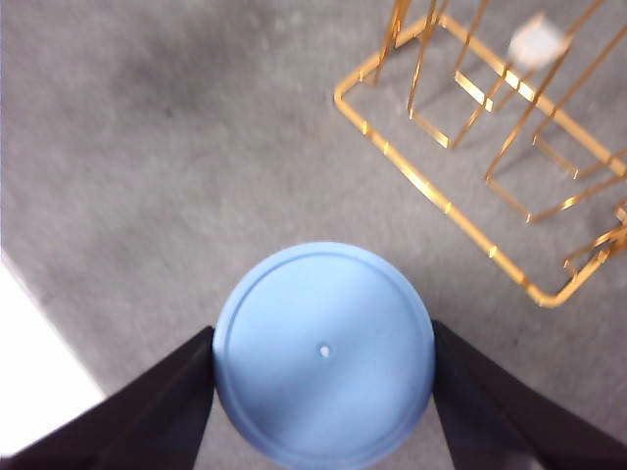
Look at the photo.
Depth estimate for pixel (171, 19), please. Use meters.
0.368 meters

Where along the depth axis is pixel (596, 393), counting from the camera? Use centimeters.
28.8 centimeters

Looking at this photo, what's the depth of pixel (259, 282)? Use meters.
0.118 meters

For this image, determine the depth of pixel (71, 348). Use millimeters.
285 millimeters

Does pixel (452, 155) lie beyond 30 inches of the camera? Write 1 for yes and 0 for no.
0

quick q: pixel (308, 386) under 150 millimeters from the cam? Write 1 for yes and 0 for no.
1

